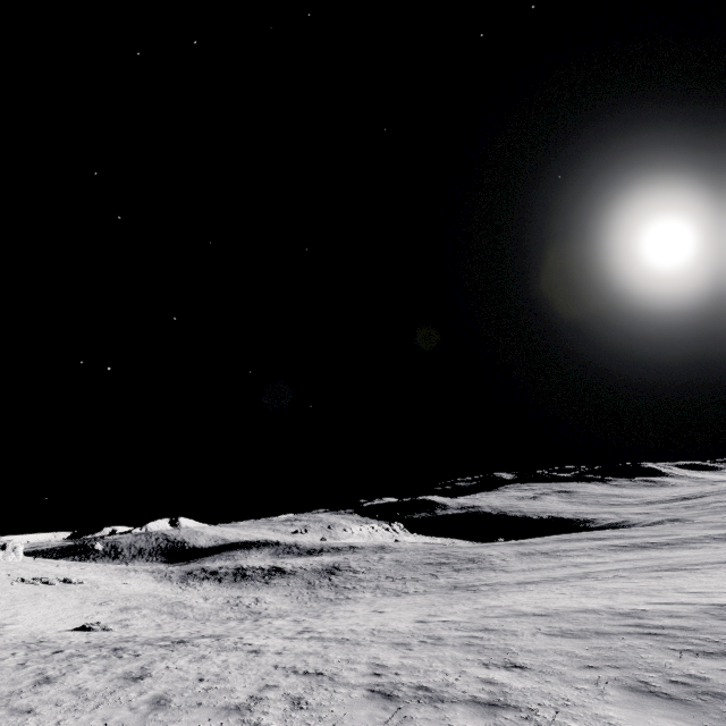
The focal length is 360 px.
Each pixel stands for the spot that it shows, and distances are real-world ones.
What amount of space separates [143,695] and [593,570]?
107ft

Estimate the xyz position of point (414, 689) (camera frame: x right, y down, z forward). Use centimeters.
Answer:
(91, 572, 637)

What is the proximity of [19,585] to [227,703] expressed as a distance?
44.3m

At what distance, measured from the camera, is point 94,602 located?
103 ft

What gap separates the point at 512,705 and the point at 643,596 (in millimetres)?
12632

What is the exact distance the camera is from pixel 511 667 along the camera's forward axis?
7.21m

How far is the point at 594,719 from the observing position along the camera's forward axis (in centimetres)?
493

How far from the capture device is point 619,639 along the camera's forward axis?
845 cm

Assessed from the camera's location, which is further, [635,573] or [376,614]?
[635,573]

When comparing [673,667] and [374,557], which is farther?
[374,557]

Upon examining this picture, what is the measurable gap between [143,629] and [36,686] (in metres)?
18.7

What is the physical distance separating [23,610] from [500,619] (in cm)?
3353

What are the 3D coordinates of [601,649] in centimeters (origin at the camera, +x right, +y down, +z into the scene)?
(511, 613, 777)

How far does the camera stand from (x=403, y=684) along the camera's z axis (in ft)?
21.8

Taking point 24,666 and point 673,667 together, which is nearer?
point 673,667

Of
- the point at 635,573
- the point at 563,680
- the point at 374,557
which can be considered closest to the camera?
the point at 563,680

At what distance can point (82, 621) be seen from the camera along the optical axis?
24766mm

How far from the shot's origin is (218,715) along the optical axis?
580 cm

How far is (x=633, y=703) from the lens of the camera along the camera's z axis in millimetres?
5363

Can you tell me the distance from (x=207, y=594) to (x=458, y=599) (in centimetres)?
3375

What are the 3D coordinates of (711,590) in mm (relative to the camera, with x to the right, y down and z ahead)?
(12860, 8385, 13383)

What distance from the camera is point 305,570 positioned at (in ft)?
174

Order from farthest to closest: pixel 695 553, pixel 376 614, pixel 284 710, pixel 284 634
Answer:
pixel 695 553
pixel 376 614
pixel 284 634
pixel 284 710
